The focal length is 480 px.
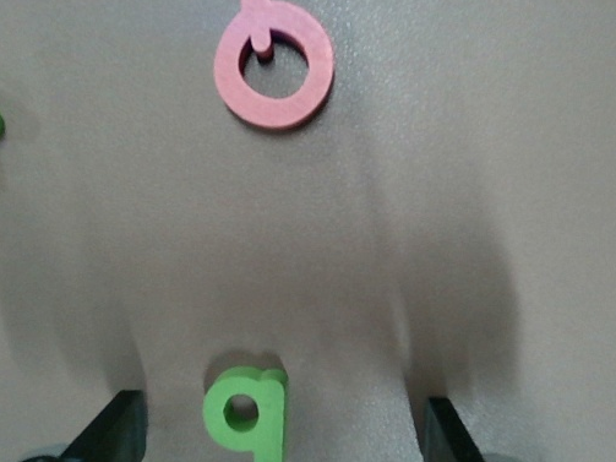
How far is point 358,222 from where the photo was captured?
0.457ft

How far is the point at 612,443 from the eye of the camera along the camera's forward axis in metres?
0.141

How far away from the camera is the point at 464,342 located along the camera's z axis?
14.1 centimetres

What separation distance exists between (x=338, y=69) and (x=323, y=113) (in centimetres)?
1.3

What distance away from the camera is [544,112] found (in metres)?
0.132

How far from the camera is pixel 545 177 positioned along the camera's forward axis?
13.4cm

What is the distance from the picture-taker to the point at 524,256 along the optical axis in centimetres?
13.7

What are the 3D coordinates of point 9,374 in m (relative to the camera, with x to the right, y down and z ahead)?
(-0.097, 0.046, 0.153)

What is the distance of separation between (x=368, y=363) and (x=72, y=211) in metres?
0.101

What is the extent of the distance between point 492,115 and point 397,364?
0.256 ft

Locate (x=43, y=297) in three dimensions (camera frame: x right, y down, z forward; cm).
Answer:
(-8.3, 2.1, 14.9)

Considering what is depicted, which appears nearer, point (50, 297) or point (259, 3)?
point (259, 3)

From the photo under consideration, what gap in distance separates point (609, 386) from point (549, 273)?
40 millimetres

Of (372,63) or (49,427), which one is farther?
(49,427)

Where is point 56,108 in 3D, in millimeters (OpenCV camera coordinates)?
(-75, -36, 142)

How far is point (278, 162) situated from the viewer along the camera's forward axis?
13.9 cm

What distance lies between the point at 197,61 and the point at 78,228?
6.2 cm

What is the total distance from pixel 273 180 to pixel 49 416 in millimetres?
106

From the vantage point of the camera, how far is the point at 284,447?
0.478ft

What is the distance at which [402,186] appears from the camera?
0.137 meters

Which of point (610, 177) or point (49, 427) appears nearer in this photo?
point (610, 177)
